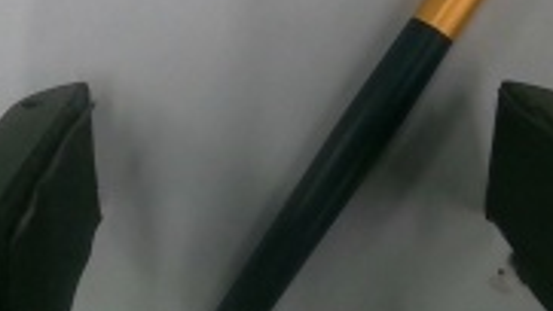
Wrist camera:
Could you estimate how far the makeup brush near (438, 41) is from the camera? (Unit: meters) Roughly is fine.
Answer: 0.10 m
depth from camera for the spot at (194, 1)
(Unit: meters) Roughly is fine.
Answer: 0.10 m
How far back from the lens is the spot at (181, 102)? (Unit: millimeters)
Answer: 106 mm
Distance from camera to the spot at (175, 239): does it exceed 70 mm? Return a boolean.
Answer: true
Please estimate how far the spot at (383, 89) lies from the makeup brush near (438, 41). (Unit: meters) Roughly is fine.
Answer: 0.01 m
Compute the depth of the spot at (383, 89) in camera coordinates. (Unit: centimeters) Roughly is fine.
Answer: 10 cm
